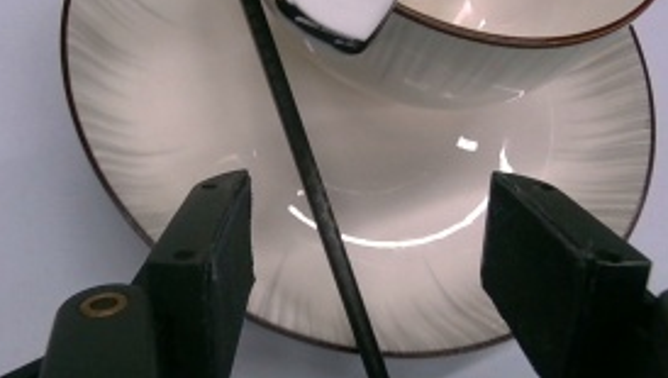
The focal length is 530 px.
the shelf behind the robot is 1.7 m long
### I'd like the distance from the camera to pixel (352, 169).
Its depth is about 0.172m.

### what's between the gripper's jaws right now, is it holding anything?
nothing, the jaws are open

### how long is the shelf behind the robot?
1.7 m

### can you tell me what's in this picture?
a pale glossy saucer with a dark rim sits on a light surface with a matching cup or bowl on it, a thin black rod crosses the view, and two black gripper jaws are open in front.

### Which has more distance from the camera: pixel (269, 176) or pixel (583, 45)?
It would be pixel (269, 176).

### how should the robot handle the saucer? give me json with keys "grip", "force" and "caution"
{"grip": "pinch the rim", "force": "gentle", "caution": "looks breakable and slippery, and there's a dish on top, so move that first or keep it level"}

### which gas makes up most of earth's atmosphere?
nitrogen

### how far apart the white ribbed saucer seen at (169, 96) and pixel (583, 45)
Best guess: 0.116m.

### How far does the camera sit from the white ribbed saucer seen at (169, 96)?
I'd estimate 0.165m.

